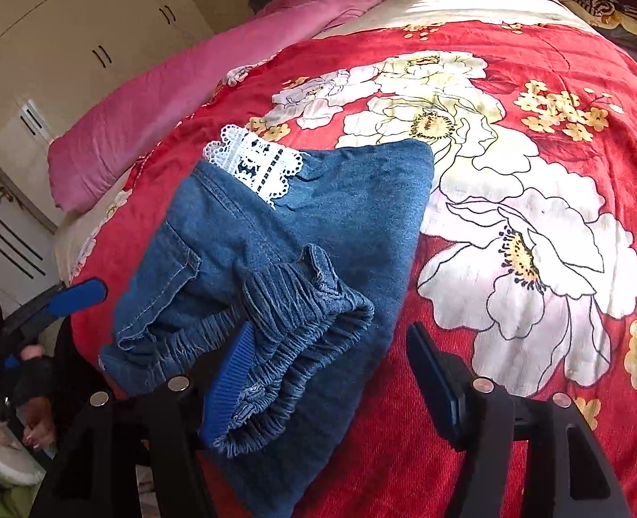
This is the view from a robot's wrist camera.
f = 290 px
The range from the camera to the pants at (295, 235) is six inches.
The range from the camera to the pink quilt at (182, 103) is twenty-four inches.
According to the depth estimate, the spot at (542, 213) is five inches from the camera.
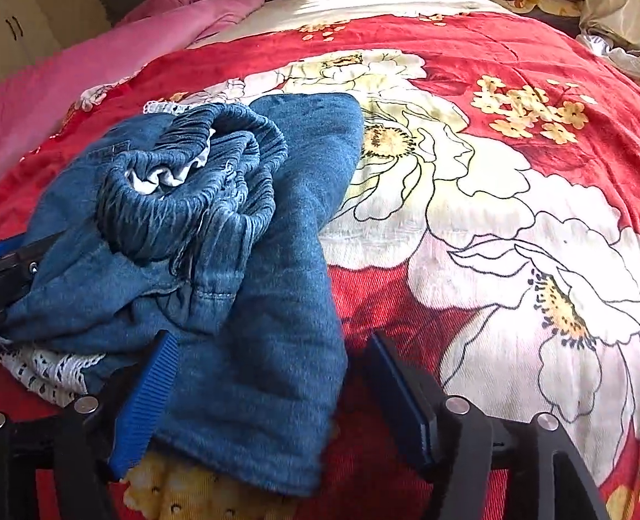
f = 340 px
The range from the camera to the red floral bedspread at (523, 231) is five inches.
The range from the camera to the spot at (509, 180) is six inches.
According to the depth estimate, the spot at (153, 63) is nineteen inches from the camera.
